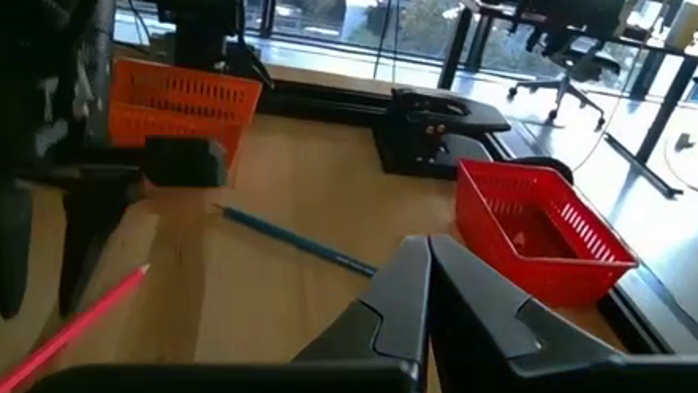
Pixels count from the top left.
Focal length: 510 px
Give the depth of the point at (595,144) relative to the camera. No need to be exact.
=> Close to 3120 mm.
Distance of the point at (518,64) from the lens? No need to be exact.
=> Its depth is about 3461 mm.
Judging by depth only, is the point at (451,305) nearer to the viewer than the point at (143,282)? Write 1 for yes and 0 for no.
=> 1
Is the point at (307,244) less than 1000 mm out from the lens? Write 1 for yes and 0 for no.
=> 1
